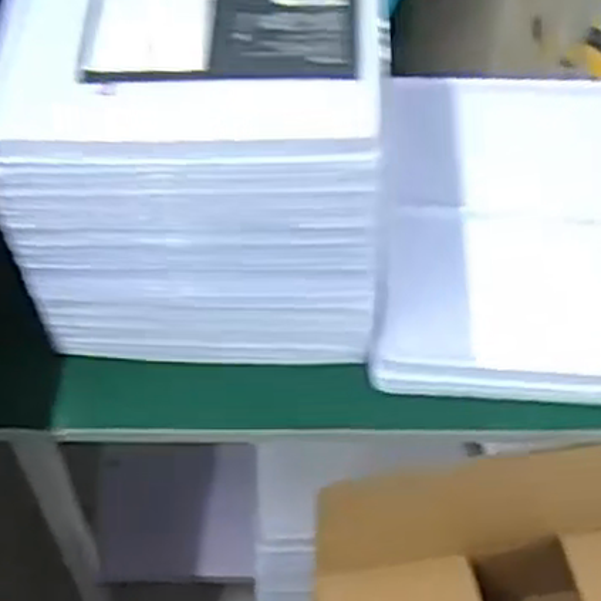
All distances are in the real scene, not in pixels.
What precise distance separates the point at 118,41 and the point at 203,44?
0.176 feet

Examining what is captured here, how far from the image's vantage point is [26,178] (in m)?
0.614

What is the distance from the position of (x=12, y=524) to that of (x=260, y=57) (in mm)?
799

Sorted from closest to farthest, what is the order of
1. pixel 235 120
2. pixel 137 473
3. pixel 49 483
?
pixel 235 120 < pixel 49 483 < pixel 137 473

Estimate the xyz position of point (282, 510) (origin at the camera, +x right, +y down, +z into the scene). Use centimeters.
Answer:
(-1.9, 21.2, 97.1)

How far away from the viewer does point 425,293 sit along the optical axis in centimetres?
75.0

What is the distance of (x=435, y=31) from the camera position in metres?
1.588

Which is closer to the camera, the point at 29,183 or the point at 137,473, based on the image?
the point at 29,183

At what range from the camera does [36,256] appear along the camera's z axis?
0.673 meters

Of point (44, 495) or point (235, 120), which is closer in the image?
point (235, 120)

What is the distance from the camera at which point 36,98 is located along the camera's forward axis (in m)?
0.609

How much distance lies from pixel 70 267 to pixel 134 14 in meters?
0.172

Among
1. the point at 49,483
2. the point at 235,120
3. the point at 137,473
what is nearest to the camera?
the point at 235,120

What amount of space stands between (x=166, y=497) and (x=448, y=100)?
51.8 centimetres

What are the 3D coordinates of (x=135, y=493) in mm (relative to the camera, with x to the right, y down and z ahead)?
(-184, 216, 1079)

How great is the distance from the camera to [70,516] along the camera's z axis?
89.6cm

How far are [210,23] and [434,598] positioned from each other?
0.478 metres

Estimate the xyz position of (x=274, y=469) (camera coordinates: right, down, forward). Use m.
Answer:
(-0.026, 0.171, 0.975)

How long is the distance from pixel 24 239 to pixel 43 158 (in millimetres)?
76

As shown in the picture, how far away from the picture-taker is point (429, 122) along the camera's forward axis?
35.00 inches

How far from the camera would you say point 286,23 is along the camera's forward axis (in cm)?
65.6

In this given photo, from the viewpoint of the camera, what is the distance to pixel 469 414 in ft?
2.704

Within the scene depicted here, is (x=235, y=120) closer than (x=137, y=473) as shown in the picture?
Yes
